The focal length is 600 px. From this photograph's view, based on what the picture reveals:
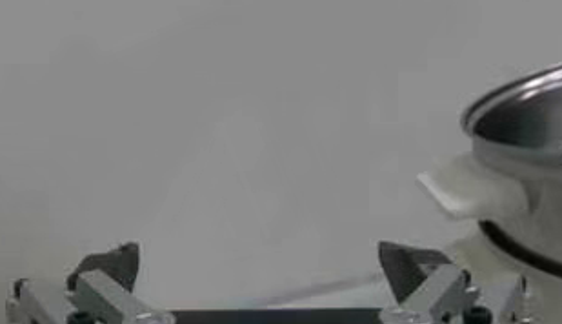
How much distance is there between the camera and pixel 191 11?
66.1cm

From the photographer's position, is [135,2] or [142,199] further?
[142,199]

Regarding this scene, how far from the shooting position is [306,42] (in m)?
0.666

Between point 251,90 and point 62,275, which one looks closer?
point 251,90

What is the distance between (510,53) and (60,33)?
19.94 inches

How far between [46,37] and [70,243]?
0.253 metres

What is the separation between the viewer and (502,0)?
0.651m

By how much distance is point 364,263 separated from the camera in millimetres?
729

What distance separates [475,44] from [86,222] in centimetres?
49.8

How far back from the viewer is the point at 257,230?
721 millimetres

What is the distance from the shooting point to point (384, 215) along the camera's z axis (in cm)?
71.4

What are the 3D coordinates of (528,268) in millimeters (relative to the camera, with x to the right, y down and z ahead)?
(144, 61, 369)

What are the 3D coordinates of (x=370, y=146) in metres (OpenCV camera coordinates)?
(0.099, -0.019, 0.694)

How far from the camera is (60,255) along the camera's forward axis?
0.735 metres

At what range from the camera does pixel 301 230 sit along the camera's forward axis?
720 millimetres

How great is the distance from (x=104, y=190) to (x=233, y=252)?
17.3cm

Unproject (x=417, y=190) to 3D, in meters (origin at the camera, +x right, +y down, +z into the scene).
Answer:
(0.154, 0.031, 0.706)

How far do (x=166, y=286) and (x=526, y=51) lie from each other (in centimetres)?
49.6

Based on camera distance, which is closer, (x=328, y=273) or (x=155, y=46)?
(x=155, y=46)

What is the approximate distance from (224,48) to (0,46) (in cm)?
26.9

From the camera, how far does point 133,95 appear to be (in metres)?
0.685
